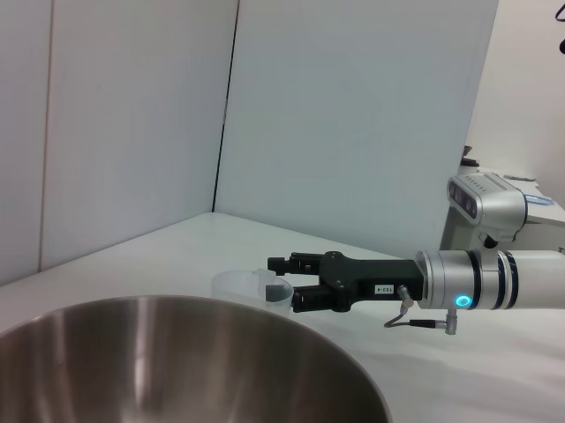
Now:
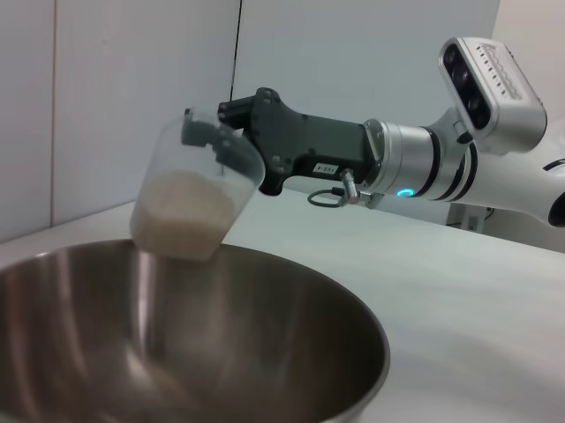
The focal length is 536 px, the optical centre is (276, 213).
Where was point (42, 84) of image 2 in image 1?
[36, 127]
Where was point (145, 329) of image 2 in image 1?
[142, 390]
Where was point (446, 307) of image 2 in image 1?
[446, 355]
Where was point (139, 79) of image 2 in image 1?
[133, 119]
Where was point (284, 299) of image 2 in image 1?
[288, 358]
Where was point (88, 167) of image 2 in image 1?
[80, 209]
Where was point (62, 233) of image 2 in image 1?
[52, 278]
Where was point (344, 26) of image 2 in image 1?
[337, 66]
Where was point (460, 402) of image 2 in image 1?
out of view
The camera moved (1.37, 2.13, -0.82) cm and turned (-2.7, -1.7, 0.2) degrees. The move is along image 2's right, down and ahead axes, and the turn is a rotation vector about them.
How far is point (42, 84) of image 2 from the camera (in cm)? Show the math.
In image 1: (36, 127)
Lens distortion: small
Corrected for the turn = (36, 127) rotated by (2.7, 1.7, -0.2) degrees = (53, 103)
Shift in y = 103 - 84 = 19 px
Pixels from centre = 103 - 213 = -110 px
Depth = (focal length × move down - pixels from centre × move ahead) / shift = (536 × 2.13 - (-110) × (-0.82)) / 19 = (1141.68 - 90.2) / 19 = 1051.48 / 19 = 55.3 cm
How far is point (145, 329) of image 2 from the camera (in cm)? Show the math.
In image 1: (142, 390)
Lens distortion: small
Corrected for the turn = (142, 390) rotated by (2.7, 1.7, -0.2) degrees = (161, 362)
Shift in y = 362 - 329 = 33 px
Pixels from centre = 362 - 213 = 149 px
Depth = (focal length × move down - pixels from centre × move ahead) / shift = (536 × 2.13 - 149 × (-0.82)) / 33 = (1141.68 - (-122.18)) / 33 = 1263.86 / 33 = 38.3 cm
